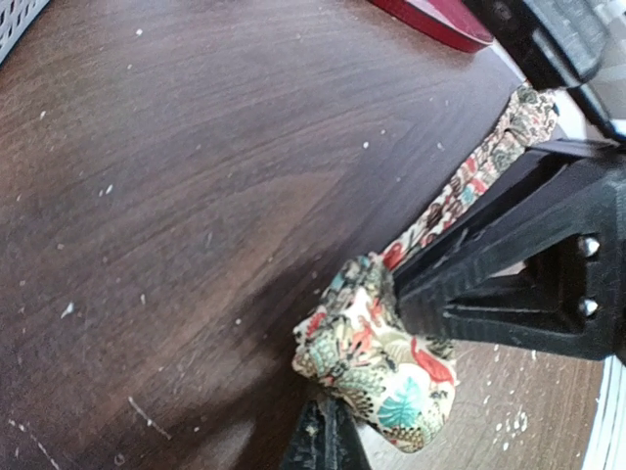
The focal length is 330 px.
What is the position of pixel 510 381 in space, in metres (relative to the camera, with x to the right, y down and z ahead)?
(0.103, 0.075, 0.150)

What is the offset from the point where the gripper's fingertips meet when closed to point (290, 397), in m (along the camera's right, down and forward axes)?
(-0.012, 0.000, 0.012)

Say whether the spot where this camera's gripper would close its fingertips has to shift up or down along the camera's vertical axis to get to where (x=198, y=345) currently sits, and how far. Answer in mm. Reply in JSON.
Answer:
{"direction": "up", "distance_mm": 19}

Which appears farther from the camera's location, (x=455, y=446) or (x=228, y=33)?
(x=228, y=33)

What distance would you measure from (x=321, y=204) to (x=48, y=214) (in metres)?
0.114

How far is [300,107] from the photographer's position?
0.549 feet

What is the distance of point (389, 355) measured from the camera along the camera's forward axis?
0.286 feet

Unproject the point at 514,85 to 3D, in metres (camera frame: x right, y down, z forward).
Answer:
(0.282, -0.232, 0.387)

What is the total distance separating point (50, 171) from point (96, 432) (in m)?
0.098

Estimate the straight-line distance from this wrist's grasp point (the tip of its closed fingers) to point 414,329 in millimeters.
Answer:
39

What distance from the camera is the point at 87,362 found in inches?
3.22

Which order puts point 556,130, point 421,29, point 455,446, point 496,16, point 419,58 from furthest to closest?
point 556,130, point 421,29, point 419,58, point 455,446, point 496,16

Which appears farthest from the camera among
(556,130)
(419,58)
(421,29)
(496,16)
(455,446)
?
(556,130)

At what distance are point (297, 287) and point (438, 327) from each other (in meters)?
0.054

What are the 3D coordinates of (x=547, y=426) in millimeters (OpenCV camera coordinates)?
(139, 112, 149)

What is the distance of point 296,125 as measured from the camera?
0.160m

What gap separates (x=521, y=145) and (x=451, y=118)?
0.087 m

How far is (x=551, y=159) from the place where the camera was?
0.099m

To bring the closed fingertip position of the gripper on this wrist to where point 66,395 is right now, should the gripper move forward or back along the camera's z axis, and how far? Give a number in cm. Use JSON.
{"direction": "back", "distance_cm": 1.9}

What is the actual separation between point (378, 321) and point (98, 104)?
14.9cm

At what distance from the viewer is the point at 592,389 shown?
0.186 meters

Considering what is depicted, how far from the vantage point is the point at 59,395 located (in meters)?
0.073

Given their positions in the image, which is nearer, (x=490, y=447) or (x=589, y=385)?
(x=490, y=447)

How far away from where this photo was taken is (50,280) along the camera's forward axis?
8.5cm

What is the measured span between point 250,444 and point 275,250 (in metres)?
0.072

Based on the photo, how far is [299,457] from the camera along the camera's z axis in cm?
6.3
